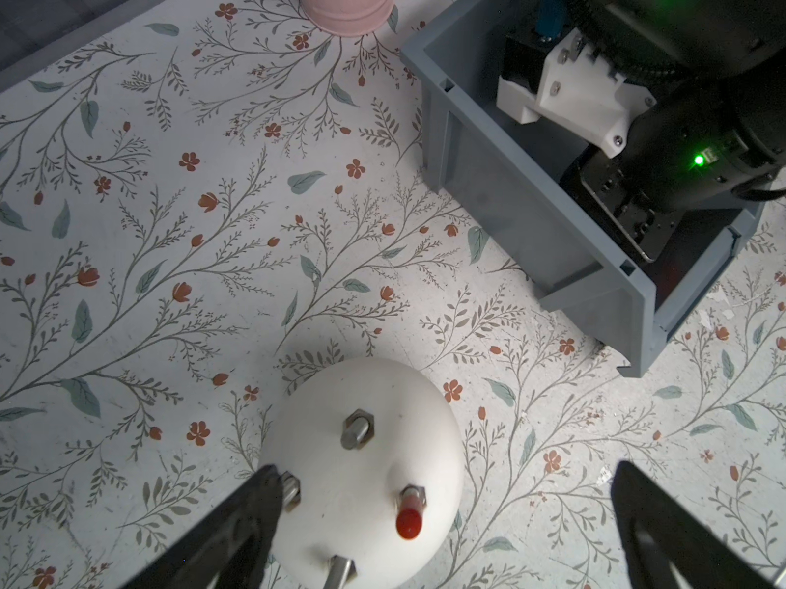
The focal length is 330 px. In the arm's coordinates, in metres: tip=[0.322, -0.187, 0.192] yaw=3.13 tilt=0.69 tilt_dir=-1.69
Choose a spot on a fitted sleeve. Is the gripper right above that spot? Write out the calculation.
Fitted sleeve: at (409, 524)
Where the gripper would land: (429, 434)
Gap right in the picture ≈ -0.010 m
Gap up in the picture ≈ -0.027 m
Picture right, in the arm's axes = (cos(yaw), sin(yaw)) = (cos(3.13), sin(3.13)) = (-1.000, 0.012)
Picture up, in the arm's axes = (-sin(yaw), cos(yaw)) = (-0.012, -1.000)
Move = gap right × picture right + gap up × picture up = -0.010 × (-1.000, 0.012) + (-0.027) × (-0.012, -1.000) = (0.010, 0.027) m
New position = tip + move = (0.322, -0.187) + (0.010, 0.027) = (0.332, -0.160) m
Distance to move = √(0.010² + 0.027²) = 0.029 m
Lined up (within 0.02 m)? 0.029 ≥ 0.02, so no
